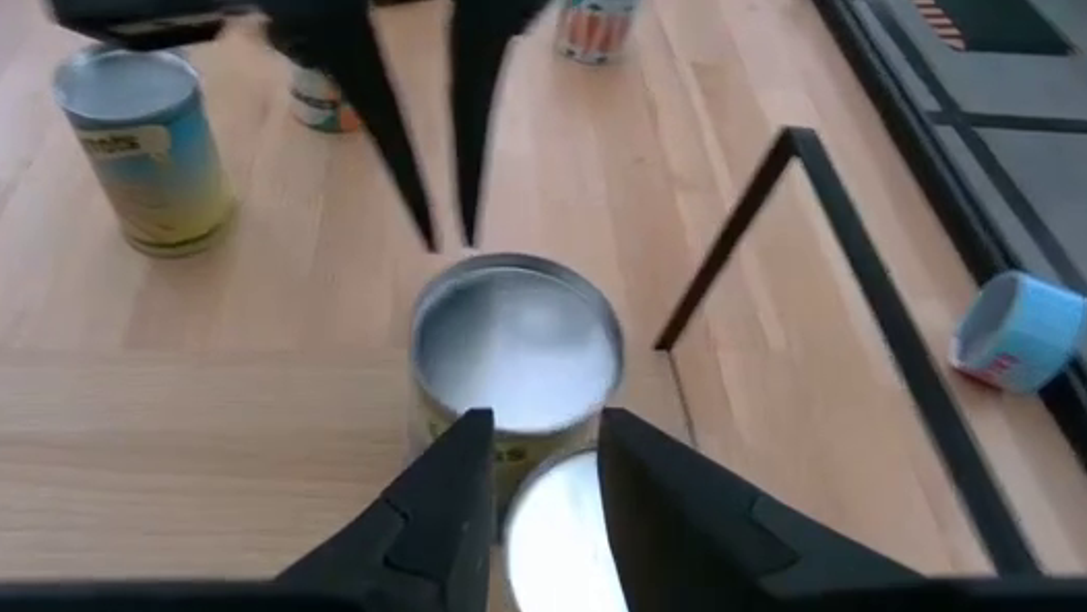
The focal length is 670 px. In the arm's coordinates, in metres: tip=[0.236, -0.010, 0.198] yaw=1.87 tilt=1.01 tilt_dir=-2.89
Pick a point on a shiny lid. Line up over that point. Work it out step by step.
Shiny lid: at (565, 590)
Spot straight below the gripper: (507, 572)
Offset right in the picture ≈ 0.013 m
Offset up in the picture ≈ -0.004 m
Picture right, in the arm's axes = (cos(yaw), sin(yaw)) = (cos(1.87), sin(1.87)) = (-0.295, 0.956)
Picture up, in the arm's axes = (-sin(yaw), cos(yaw)) = (-0.956, -0.295)
Move = offset right × picture right + offset up × picture up = 0.013 × (-0.295, 0.956) + (-0.004) × (-0.956, -0.295) = (0.000, 0.014) m
Target = tip + move = (0.236, -0.010) + (0.000, 0.014) = (0.236, 0.004) m
Length of the move = √(0.000² + 0.014²) = 0.014 m
Lined up to begin with (within 0.02 m)? 0.014 < 0.02, so yes
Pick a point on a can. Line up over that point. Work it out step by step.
Can: at (125, 92)
Spot straight below the gripper: (507, 572)
Offset right in the picture ≈ -0.183 m
Offset up in the picture ≈ 0.238 m
Picture right, in the arm's axes = (cos(yaw), sin(yaw)) = (cos(1.87), sin(1.87)) = (-0.295, 0.956)
Picture up, in the arm's axes = (-sin(yaw), cos(yaw)) = (-0.956, -0.295)
Move = offset right × picture right + offset up × picture up = -0.183 × (-0.295, 0.956) + 0.238 × (-0.956, -0.295) = (-0.174, -0.245) m
Target = tip + move = (0.236, -0.010) + (-0.174, -0.245) = (0.062, -0.255) m
Length of the move = √((-0.174)² + (-0.245)²) = 0.301 m
Lined up to begin with (within 0.02 m)? 0.301 ≥ 0.02, so no
